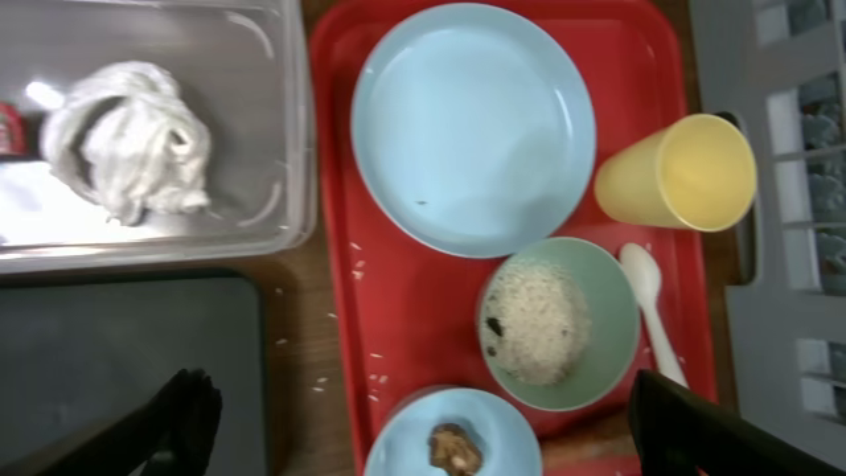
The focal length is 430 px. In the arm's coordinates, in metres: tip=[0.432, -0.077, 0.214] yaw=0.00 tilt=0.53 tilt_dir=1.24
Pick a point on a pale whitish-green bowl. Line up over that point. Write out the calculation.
Pale whitish-green bowl: at (598, 372)
Spot straight below the gripper: (363, 298)
Gap right in the image ~ 0.169 m
Gap up in the image ~ -0.052 m
Image right, in the arm's axes = (cos(yaw), sin(yaw)) = (cos(0.00), sin(0.00)) = (1.000, 0.000)
Image up, in the arm's axes = (-sin(yaw), cos(yaw)) = (0.000, 1.000)
Move = gap right * image right + gap up * image up = 0.169 * (1.000, 0.000) + (-0.052) * (0.000, 1.000) = (0.169, -0.052) m
Target = tip + move = (0.432, -0.077) + (0.169, -0.052) = (0.601, -0.129) m
Length of the move = sqrt(0.169**2 + (-0.052)**2) = 0.177 m
Lined up to begin with (within 0.02 m)? 0.177 >= 0.02, so no
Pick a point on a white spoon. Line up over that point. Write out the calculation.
White spoon: at (639, 263)
Spot straight below the gripper: (363, 298)
Gap right in the image ~ 0.223 m
Gap up in the image ~ 0.027 m
Image right, in the arm's axes = (cos(yaw), sin(yaw)) = (cos(0.00), sin(0.00)) = (1.000, 0.000)
Image up, in the arm's axes = (-sin(yaw), cos(yaw)) = (0.000, 1.000)
Move = gap right * image right + gap up * image up = 0.223 * (1.000, 0.000) + 0.027 * (0.000, 1.000) = (0.223, 0.027) m
Target = tip + move = (0.432, -0.077) + (0.223, 0.027) = (0.655, -0.050) m
Length of the move = sqrt(0.223**2 + 0.027**2) = 0.225 m
Lined up to begin with (within 0.02 m)? 0.225 >= 0.02, so no
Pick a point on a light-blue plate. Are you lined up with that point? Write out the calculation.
Light-blue plate: at (473, 126)
Spot straight below the gripper: (363, 298)
Gap right in the image ~ 0.081 m
Gap up in the image ~ 0.131 m
Image right, in the arm's axes = (cos(yaw), sin(yaw)) = (cos(0.00), sin(0.00)) = (1.000, 0.000)
Image up, in the arm's axes = (-sin(yaw), cos(yaw)) = (0.000, 1.000)
Move = gap right * image right + gap up * image up = 0.081 * (1.000, 0.000) + 0.131 * (0.000, 1.000) = (0.081, 0.131) m
Target = tip + move = (0.432, -0.077) + (0.081, 0.131) = (0.513, 0.054) m
Length of the move = sqrt(0.081**2 + 0.131**2) = 0.154 m
Lined up (within 0.02 m)? 0.154 >= 0.02, so no
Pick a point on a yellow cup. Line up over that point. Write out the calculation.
Yellow cup: at (677, 183)
Spot straight below the gripper: (363, 298)
Gap right in the image ~ 0.231 m
Gap up in the image ~ 0.088 m
Image right, in the arm's axes = (cos(yaw), sin(yaw)) = (cos(0.00), sin(0.00)) = (1.000, 0.000)
Image up, in the arm's axes = (-sin(yaw), cos(yaw)) = (0.000, 1.000)
Move = gap right * image right + gap up * image up = 0.231 * (1.000, 0.000) + 0.088 * (0.000, 1.000) = (0.231, 0.088) m
Target = tip + move = (0.432, -0.077) + (0.231, 0.088) = (0.663, 0.011) m
Length of the move = sqrt(0.231**2 + 0.088**2) = 0.247 m
Lined up to begin with (within 0.02 m)? 0.247 >= 0.02, so no
